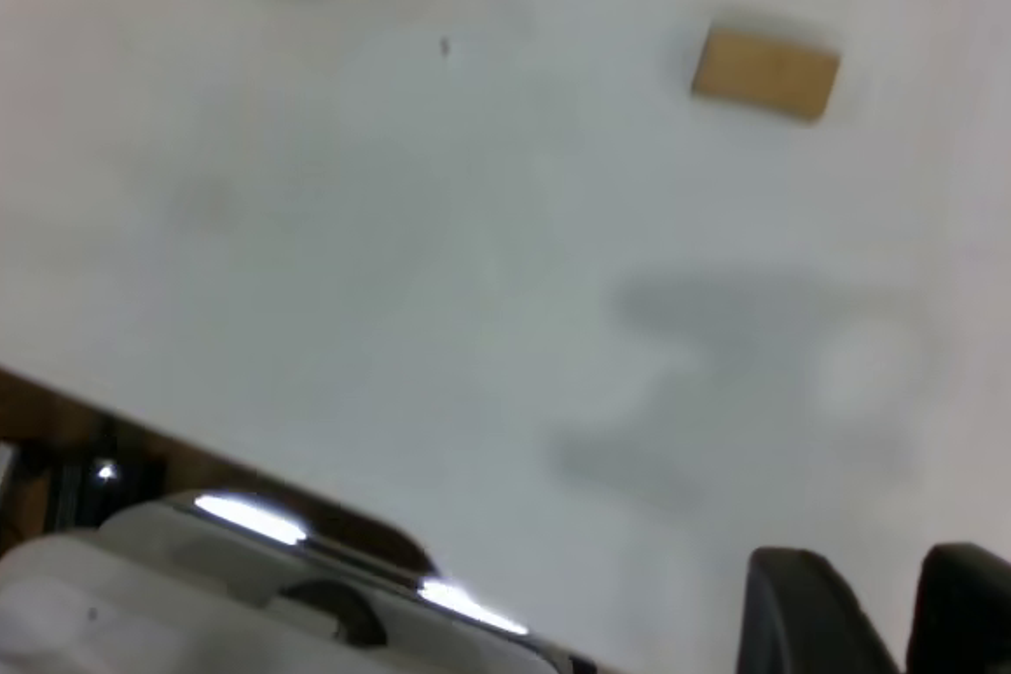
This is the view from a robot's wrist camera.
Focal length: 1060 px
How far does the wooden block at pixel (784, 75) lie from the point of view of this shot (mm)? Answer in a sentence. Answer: The depth of the wooden block at pixel (784, 75) is 512 millimeters.
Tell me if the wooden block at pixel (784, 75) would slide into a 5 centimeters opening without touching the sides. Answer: yes
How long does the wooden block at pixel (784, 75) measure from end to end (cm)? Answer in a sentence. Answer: Along its longest axis, the wooden block at pixel (784, 75) measures 6.1 centimeters.
